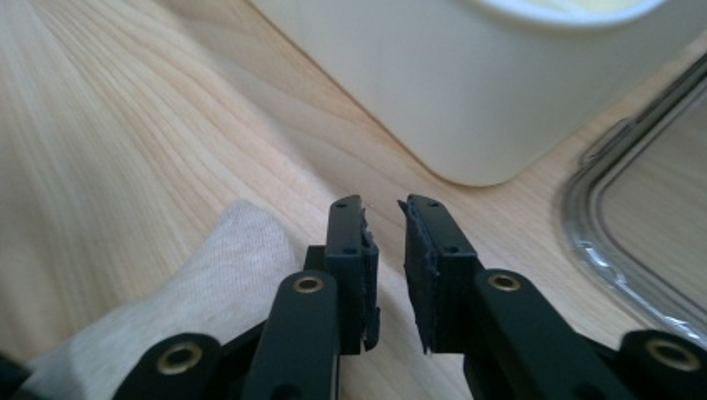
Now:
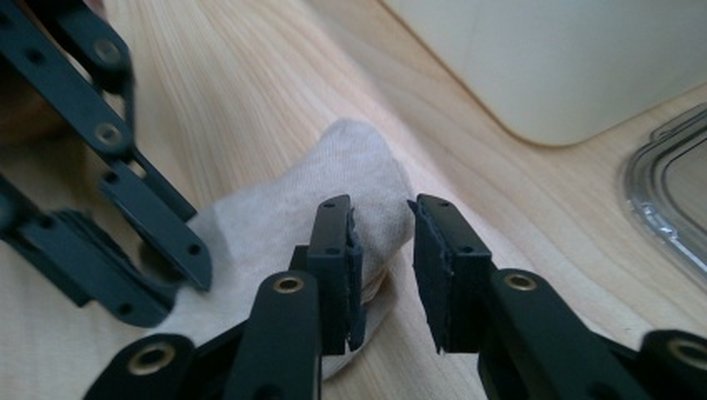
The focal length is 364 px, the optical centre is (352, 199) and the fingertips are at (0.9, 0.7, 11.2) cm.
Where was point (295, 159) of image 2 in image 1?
[192, 243]
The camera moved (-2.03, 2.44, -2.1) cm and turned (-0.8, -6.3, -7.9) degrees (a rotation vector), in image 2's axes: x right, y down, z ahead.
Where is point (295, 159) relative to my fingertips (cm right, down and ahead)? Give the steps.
In image 1: (192, 243)
Lens distortion: small
Corrected for the turn = (192, 243) rotated by (0.8, 6.3, 7.9) degrees = (234, 217)
Shift in x = 234 - 295 = -61 px
Pixels from centre = 234 - 352 = -118 px
Depth = (focal length * move right - pixels from centre * move ahead) / shift = (364 * (-2.03) - (-118) * (-2.1)) / (-61) = (-738.92 - 247.8) / (-61) = -986.72 / (-61) = 16.2 cm
Right of the camera = (x - centre x) * depth / focal length = (295 - 352) * 16.2 / 364 = -2.5 cm
Down from the camera = (y - centre y) * depth / focal length = (159 - 199) * 16.2 / 364 = -1.8 cm
Offset = (right, down, depth) - fingertips = (-2.5, -1.8, 16.2) - (0.9, 0.7, 11.2) = (-3.4, -2.5, 5.0) cm
Between the fingers? no
